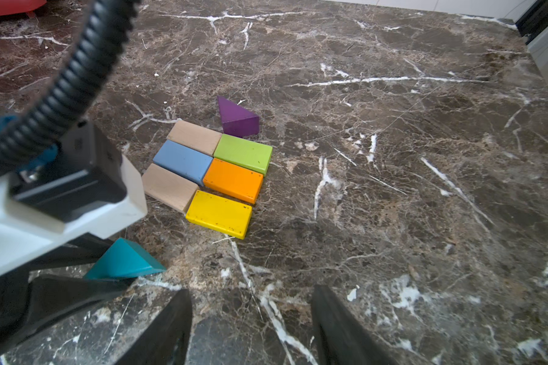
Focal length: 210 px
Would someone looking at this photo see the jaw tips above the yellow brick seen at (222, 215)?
no
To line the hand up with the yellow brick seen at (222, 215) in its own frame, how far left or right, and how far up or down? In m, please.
0.03 left / 0.03 down
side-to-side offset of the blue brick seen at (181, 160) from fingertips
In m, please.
0.08 left
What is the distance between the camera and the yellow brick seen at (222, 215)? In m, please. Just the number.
0.20
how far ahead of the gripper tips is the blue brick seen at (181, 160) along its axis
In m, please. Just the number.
0.15
